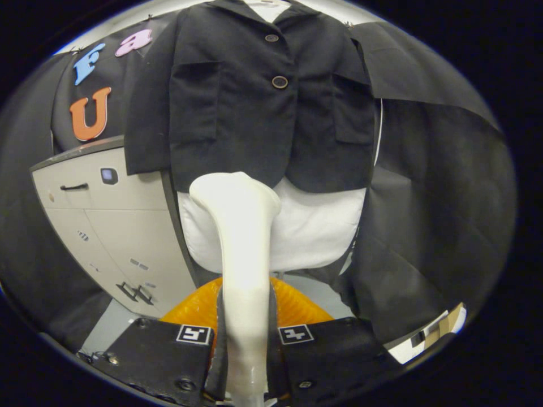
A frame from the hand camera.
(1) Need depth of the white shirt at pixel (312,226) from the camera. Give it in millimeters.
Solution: 366 mm.
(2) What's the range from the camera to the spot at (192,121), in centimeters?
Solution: 23.3 cm.
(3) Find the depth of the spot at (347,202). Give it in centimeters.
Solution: 35.6 cm.
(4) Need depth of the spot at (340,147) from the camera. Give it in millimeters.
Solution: 285 mm.
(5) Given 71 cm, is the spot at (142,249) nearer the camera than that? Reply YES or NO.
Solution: YES.
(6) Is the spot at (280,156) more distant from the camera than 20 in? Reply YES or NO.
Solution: NO.
